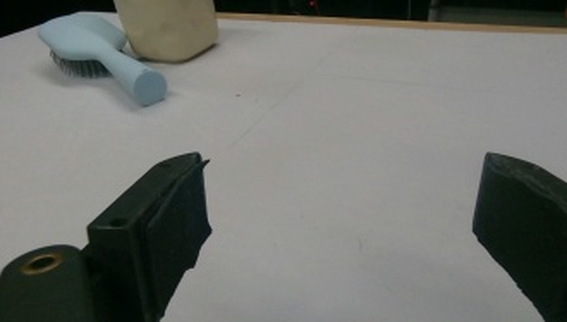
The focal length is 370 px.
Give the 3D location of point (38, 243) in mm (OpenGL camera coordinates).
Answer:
(-129, -44, -206)

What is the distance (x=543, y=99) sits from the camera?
263mm

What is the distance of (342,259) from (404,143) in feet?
0.338

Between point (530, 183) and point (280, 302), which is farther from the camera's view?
point (280, 302)

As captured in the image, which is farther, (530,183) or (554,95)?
(554,95)

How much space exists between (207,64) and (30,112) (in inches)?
6.50

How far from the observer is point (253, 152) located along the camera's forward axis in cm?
25.3

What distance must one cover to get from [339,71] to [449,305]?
0.247 meters

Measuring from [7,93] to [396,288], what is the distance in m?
0.419

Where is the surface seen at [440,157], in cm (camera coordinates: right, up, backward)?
(9.7, 0.2, -22.3)

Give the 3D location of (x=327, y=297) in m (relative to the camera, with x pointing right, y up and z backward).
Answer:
(0.019, -0.057, -0.156)

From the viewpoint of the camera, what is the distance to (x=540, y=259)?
7.4 centimetres

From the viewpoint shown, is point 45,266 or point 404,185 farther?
point 404,185

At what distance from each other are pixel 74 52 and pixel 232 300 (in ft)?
1.096

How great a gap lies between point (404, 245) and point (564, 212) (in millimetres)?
110

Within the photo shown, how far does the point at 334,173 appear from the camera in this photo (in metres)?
0.223

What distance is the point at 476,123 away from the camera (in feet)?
0.818

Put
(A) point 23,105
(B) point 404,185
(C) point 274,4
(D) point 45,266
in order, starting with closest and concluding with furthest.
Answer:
(D) point 45,266 < (B) point 404,185 < (A) point 23,105 < (C) point 274,4

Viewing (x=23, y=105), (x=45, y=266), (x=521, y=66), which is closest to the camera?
(x=45, y=266)

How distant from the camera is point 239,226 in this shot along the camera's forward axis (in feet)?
0.648

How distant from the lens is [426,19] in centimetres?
152.8

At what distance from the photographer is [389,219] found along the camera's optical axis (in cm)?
18.7

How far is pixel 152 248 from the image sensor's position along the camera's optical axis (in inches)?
2.76
